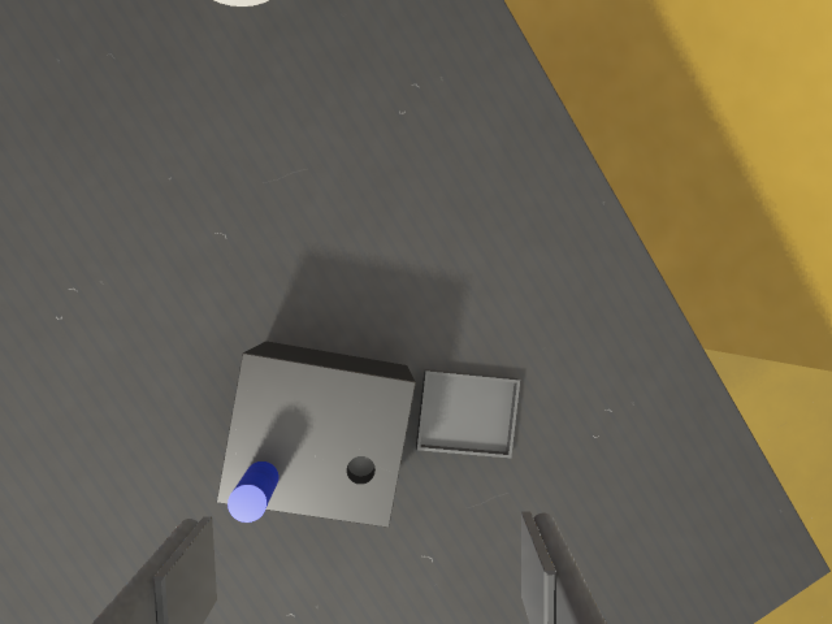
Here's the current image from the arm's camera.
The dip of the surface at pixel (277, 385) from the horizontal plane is 0 degrees.
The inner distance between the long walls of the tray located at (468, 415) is 2 inches.
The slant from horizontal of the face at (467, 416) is 0 degrees.
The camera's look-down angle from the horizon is 85 degrees.
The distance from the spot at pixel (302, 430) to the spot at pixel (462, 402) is 5 inches.
